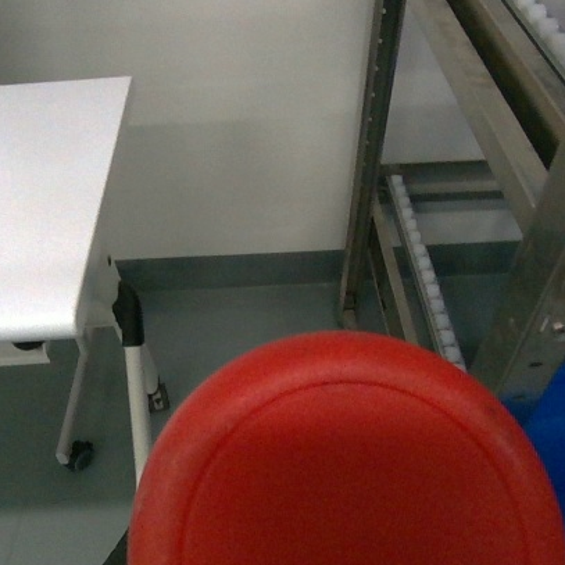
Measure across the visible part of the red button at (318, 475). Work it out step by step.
Physical span ≈ 5.2 cm
Opposite edges: (143, 475), (547, 475)
Span in the image = 547 - 143 = 404 px
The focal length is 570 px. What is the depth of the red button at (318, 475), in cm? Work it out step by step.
Depth = focal length · physical span / span in the image = 570 · 5.2 / 404 = 7.3 cm
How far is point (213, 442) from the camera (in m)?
0.072
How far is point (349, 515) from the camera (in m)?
0.071
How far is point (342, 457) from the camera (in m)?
0.072
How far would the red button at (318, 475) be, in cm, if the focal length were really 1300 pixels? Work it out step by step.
Depth = focal length · physical span / span in the image = 1300 · 5.2 / 404 = 16.7 cm
